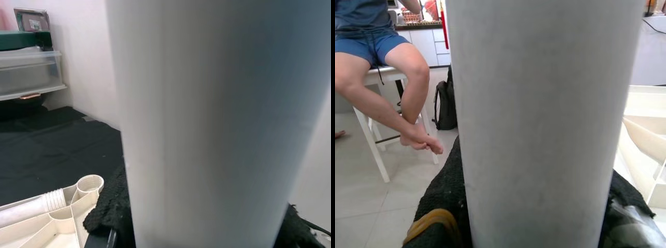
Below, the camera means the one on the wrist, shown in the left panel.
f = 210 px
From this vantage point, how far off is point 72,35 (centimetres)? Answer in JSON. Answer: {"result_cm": 74.7}
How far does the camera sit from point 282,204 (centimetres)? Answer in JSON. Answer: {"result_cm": 6.2}
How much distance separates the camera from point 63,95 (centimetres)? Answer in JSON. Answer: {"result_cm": 89.9}
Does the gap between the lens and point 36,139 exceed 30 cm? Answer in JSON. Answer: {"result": true}
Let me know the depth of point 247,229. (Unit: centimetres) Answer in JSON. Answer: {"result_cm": 6.0}
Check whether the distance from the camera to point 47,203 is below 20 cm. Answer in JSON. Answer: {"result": false}
